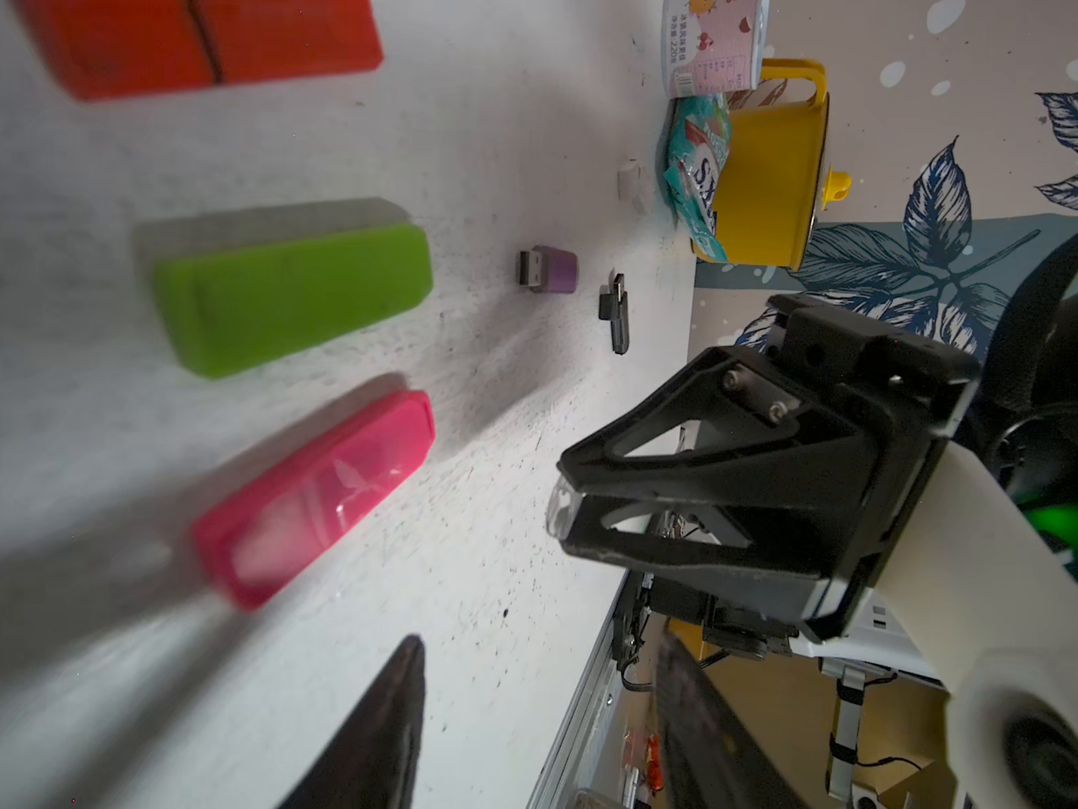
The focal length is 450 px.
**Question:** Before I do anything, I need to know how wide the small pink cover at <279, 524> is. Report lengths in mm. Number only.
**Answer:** 19

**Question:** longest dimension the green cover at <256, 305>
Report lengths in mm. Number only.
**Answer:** 55

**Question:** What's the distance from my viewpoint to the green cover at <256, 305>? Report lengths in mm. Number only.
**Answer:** 75

